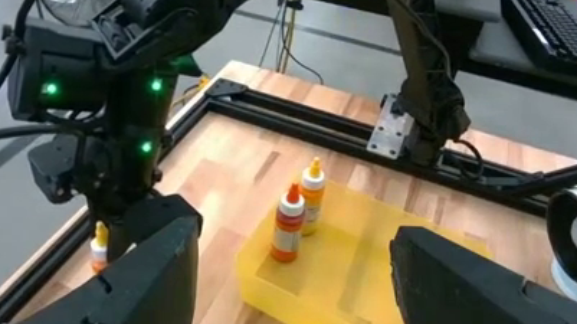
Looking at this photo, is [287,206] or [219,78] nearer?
[287,206]

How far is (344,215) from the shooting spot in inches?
24.88

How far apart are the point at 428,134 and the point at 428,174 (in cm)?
6.4

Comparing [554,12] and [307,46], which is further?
[307,46]

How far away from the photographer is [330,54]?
109.94 inches

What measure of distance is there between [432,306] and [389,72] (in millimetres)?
2714

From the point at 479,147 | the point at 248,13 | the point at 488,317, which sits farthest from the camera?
the point at 248,13

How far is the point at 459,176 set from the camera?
0.73m

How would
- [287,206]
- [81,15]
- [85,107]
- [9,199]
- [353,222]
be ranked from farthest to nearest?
[81,15], [9,199], [353,222], [287,206], [85,107]

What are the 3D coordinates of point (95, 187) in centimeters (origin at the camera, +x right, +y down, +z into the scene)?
(-16.3, 2.2, 38.2)

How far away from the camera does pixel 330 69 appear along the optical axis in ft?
8.68

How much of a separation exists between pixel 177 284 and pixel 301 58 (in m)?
2.70

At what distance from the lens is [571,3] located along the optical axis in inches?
46.59

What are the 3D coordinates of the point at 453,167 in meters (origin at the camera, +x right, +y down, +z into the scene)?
(0.258, 0.009, 0.750)

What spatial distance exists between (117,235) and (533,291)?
40.2 cm

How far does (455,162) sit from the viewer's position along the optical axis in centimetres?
75.7

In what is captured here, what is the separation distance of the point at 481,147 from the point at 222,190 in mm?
453

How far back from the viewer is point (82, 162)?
36.5 centimetres

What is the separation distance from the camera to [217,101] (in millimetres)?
811

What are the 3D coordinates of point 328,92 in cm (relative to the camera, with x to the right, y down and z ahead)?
(7.5, -13.2, 89.6)

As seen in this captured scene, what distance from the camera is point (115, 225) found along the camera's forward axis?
16.21 inches

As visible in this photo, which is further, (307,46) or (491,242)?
(307,46)

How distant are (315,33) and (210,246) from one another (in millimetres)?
2565
